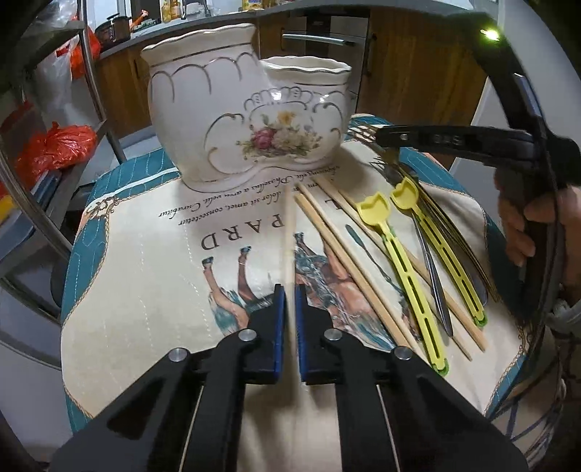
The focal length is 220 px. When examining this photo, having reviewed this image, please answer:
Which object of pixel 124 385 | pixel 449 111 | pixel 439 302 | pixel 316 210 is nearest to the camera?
pixel 124 385

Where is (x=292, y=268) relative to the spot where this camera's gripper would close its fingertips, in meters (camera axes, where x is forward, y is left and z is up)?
(0.010, -0.004, 0.016)

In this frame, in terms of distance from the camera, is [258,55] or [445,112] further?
[258,55]

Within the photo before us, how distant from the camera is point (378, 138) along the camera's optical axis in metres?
0.18

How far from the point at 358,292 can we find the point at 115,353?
16.3 centimetres

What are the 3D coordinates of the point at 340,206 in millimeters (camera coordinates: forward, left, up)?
(175, -42, 26)

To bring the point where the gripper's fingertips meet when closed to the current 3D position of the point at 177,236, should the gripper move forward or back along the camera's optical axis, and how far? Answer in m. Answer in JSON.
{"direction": "forward", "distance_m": 0.022}

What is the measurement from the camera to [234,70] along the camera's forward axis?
108 millimetres

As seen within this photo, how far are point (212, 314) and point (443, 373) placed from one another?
0.482 feet

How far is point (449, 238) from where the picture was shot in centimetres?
14.7

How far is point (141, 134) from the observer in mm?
1224

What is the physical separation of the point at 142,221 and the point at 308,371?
0.17 metres

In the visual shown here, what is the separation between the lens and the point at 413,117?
0.44 meters

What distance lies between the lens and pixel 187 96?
0.11 meters

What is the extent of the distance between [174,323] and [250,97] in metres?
0.15

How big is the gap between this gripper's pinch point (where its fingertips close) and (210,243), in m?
0.07

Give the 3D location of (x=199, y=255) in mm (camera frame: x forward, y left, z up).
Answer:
(145, 61, -12)

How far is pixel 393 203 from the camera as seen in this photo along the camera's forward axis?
18.0 centimetres

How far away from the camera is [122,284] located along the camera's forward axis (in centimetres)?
12.7

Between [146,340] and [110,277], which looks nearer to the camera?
[146,340]

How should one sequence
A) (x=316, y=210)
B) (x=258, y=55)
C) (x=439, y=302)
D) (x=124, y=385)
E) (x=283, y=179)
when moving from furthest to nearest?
(x=258, y=55) > (x=283, y=179) > (x=316, y=210) > (x=439, y=302) > (x=124, y=385)

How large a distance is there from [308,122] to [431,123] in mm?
451

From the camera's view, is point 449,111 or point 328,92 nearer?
point 328,92

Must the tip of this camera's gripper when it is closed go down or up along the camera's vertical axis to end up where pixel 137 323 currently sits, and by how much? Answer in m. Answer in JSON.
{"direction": "down", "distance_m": 0.020}

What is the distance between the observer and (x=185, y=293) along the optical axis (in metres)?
0.13

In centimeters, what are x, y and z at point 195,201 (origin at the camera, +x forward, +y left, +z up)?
(17.5, 7.7, 3.1)

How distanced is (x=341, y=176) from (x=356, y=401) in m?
0.19
